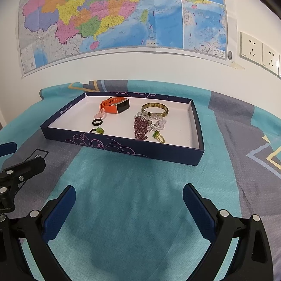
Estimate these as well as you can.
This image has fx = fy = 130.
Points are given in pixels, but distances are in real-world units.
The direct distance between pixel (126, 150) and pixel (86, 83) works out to 0.348 m.
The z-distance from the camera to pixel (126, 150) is 0.191 m.
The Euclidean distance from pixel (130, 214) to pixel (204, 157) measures 0.140 m.
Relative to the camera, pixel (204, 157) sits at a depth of 0.192 m.
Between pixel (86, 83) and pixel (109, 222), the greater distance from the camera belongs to pixel (86, 83).
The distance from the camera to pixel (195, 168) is 0.174 m.
